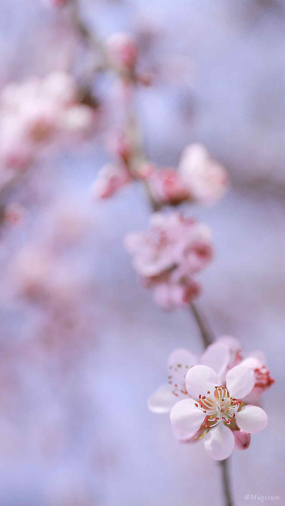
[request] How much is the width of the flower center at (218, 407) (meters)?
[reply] approximately 0.010 m
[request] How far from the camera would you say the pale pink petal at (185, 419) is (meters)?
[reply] approximately 0.151 m
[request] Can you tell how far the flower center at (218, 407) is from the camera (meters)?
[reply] approximately 0.155 m
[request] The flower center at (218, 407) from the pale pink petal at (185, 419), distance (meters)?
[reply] approximately 0.009 m
